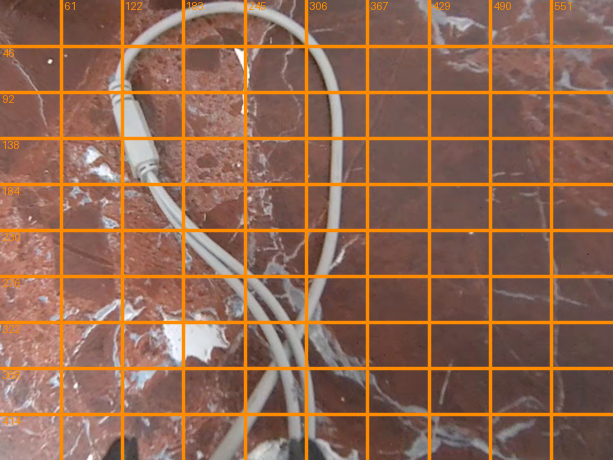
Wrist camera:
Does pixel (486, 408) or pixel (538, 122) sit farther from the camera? pixel (538, 122)
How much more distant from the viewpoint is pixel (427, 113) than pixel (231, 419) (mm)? about 36 mm
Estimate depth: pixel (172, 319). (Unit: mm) about 149 mm
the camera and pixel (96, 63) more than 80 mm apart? yes
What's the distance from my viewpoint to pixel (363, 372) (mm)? about 157 mm
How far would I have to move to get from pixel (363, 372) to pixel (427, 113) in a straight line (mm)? about 91 mm
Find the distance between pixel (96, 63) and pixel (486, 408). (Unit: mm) about 175 mm
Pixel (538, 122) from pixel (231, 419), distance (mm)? about 147 mm
